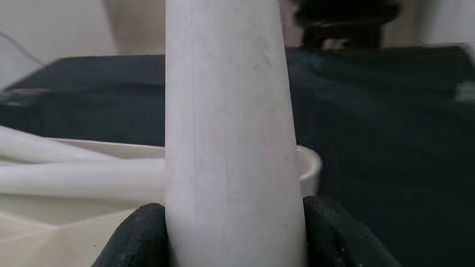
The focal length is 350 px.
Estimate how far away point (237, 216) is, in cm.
7.6
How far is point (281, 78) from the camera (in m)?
0.086
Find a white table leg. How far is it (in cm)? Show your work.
Pixel: (230, 144)
Opposite edges: (167, 178), (298, 178)
Size in the image = 298 - 167 = 131 px
Physical size ≈ 3.2 cm
Depth = focal length × physical size / size in the image = 350 × 3.2 / 131 = 8.5 cm
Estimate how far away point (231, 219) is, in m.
0.076
